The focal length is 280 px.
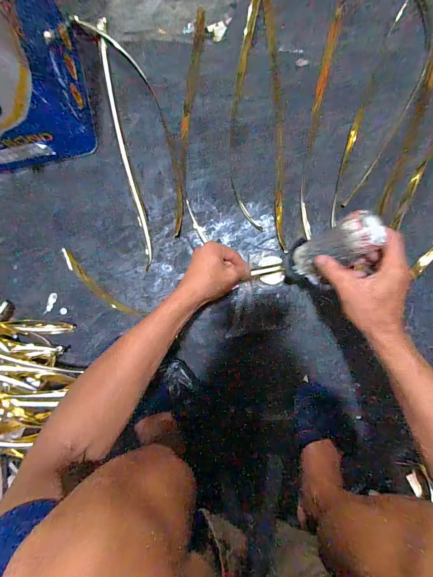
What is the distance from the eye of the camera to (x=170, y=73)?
0.529m

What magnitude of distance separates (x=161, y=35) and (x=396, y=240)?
564 millimetres

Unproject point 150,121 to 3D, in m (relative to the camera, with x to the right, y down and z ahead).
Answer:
(-0.124, -0.312, 0.528)

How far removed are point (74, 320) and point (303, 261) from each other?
16.26 inches

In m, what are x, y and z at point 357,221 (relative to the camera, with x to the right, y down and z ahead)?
(0.167, -0.079, 0.334)

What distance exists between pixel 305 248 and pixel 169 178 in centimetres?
29.1

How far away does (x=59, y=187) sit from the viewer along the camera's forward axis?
1.680 feet

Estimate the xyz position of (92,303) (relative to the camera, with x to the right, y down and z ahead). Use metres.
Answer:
(-0.230, 0.027, 0.525)

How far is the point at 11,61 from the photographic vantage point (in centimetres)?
43.0

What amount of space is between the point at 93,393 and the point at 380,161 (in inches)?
23.18

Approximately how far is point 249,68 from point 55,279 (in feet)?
1.757

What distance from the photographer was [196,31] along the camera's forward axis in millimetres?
537

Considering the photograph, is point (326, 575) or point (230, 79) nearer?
point (326, 575)

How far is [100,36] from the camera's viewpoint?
51.2 centimetres

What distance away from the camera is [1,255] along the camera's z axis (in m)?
0.520

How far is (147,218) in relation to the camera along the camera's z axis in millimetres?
513

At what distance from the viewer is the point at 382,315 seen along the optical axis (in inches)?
13.14

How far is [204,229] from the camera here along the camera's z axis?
51.8cm

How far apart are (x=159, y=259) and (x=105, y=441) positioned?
0.307 meters
